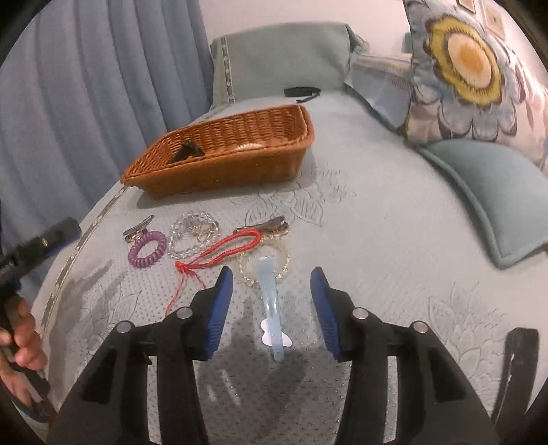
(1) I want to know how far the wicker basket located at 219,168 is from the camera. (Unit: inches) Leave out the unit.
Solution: 9.4
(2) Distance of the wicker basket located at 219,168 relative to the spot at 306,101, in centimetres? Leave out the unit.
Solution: 61.3
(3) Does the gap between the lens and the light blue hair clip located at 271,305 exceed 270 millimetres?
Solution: no
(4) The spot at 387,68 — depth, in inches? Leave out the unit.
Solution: 17.0
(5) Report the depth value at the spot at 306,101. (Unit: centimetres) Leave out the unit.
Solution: 68.1
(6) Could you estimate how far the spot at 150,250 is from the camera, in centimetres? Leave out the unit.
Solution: 21.9
